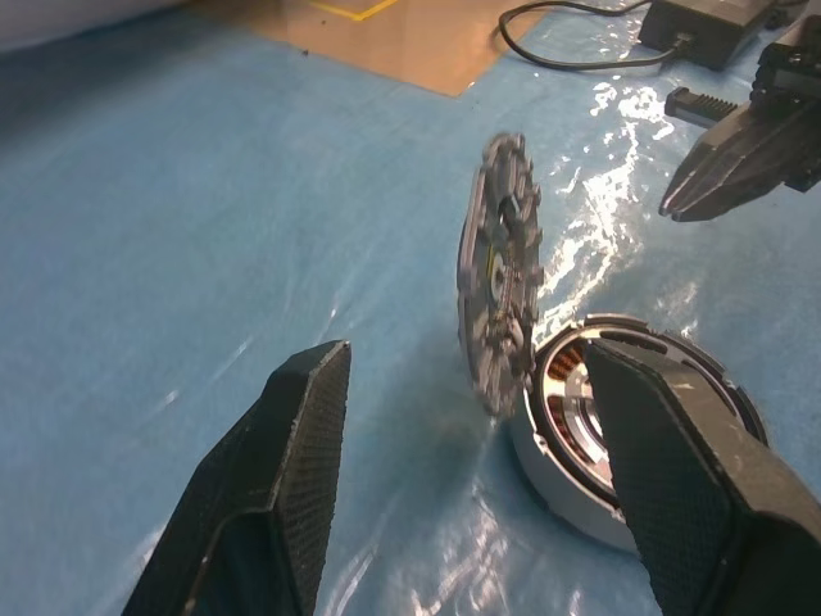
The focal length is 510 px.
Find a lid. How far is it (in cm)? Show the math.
Location: (497, 308)
Opposite edges: (500, 135), (500, 416)
Size in the image = 416 − 135 = 281 px
True size ≈ 8.9 cm
Distance from the camera = focal length × true size / size in the image = 510 × 8.9 / 281 = 16.2 cm
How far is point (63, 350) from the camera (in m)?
0.217
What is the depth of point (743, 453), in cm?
6.4
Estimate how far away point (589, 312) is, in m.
0.269
